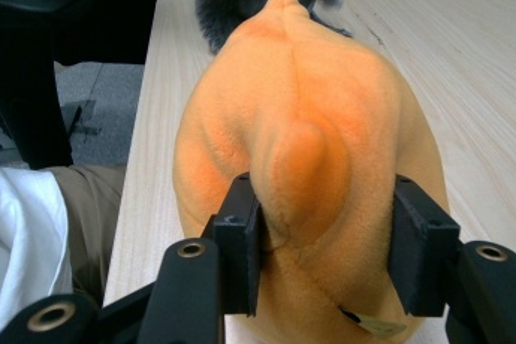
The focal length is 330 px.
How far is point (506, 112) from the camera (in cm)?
29.3
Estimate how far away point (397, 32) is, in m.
0.400
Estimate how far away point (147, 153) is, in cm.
25.1
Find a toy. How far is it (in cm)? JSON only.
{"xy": [301, 105], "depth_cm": 8.5}
